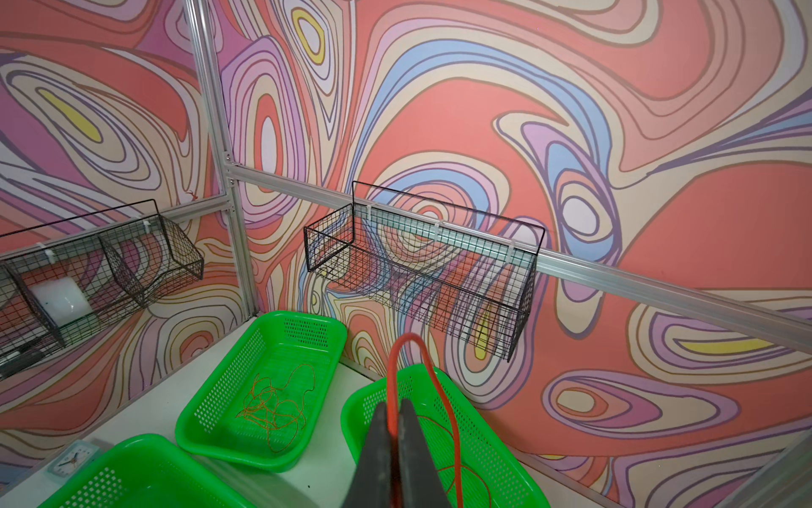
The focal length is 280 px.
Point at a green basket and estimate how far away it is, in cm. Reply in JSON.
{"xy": [286, 341], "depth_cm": 84.9}
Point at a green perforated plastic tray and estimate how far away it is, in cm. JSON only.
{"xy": [145, 473], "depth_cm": 52.1}
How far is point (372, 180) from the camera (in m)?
0.62
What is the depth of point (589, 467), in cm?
59.4
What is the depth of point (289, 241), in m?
0.81
